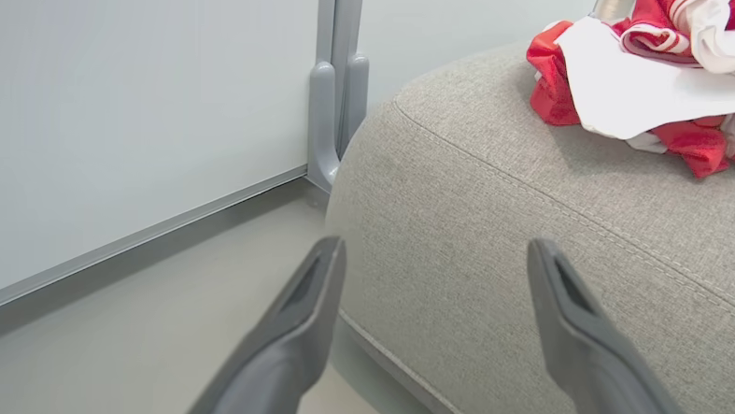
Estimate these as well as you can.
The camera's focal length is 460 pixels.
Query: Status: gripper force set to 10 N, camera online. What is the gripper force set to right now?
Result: The gripper force is set to 10 N.
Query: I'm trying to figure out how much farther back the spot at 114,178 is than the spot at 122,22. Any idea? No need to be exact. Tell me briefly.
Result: Looks like 3 inches.
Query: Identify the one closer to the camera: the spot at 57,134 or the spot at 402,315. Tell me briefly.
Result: The spot at 402,315 is closer.
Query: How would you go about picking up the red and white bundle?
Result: Pinch a fold gently and lift slowly.
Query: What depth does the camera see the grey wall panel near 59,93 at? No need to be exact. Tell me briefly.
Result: Around 17 inches.
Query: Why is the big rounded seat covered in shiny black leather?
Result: It isn't black leather; the seat is covered in a greyish-beige woven fabric.
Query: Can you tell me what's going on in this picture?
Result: Two grey gripper fingers point toward a rounded, fabric-covered seat with a bundle of red and white cloth on top, next to pale panels and a smooth grey floor.
